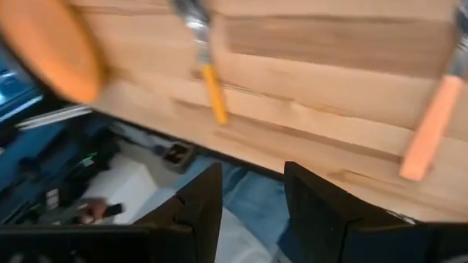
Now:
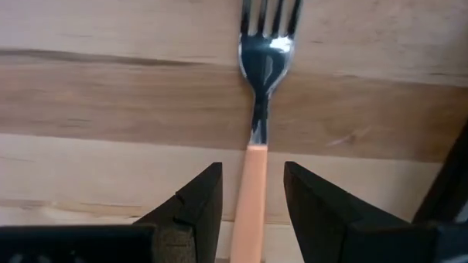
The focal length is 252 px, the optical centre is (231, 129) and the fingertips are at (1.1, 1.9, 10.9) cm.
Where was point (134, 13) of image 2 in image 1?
out of view
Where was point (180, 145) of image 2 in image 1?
[389, 73]
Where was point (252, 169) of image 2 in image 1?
[442, 94]
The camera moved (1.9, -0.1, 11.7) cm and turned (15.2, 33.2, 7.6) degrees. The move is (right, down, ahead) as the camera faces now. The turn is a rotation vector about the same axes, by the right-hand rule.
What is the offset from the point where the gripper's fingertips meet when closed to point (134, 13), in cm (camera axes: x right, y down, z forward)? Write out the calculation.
Match in image 1: out of view, so can't triangulate
Depth by eye ≈ 10.7 cm
Right of the camera = (x - centre x) × depth / focal length = (134 - 231) × 10.7 / 252 = -4.1 cm
Down from the camera = (y - centre y) × depth / focal length = (13 - 129) × 10.7 / 252 = -4.9 cm
From the fingertips = (right, down, depth) - fingertips = (-4.1, -4.9, 10.7) - (1.1, 1.9, 10.9) = (-5.2, -6.8, -0.2) cm
Between the fingers? no
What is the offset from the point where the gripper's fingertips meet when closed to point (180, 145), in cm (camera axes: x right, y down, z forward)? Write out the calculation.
Match in image 1: (389, 73)
Lens distortion: small
With the camera's turn undone = (389, 73) rotated by (-15.2, -33.2, -7.6) degrees = (221, 137)
Shift in x = 221 - 180 = 41 px
Pixels from centre = 221 - 231 = -10 px
Depth = (focal length × move right - pixels from centre × move ahead) / shift = (252 × 1.9 - (-10) × 11.7) / 41 = (478.8 - (-117)) / 41 = 595.8 / 41 = 14.5 cm
Right of the camera = (x - centre x) × depth / focal length = (180 - 231) × 14.5 / 252 = -2.9 cm
Down from the camera = (y - centre y) × depth / focal length = (145 - 129) × 14.5 / 252 = 0.9 cm
From the fingertips = (right, down, depth) - fingertips = (-2.9, 0.9, 14.5) - (1.1, 1.9, 10.9) = (-4.0, -1.0, 3.6) cm
Between the fingers? no
